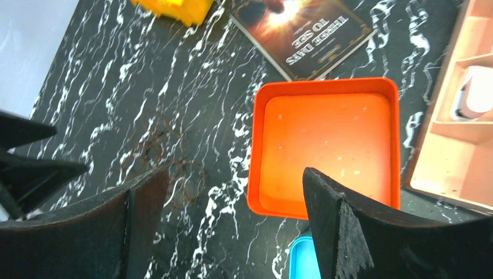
In normalised coordinates running from -1 at the right edge to +1 at the left edge, is the orange tray at (325, 121)'s horizontal coordinate positive or negative?
A) negative
B) positive
=> A
To back off from the book at (307, 33), should the gripper head right or left in the camera's view?
A) right
B) left
=> B
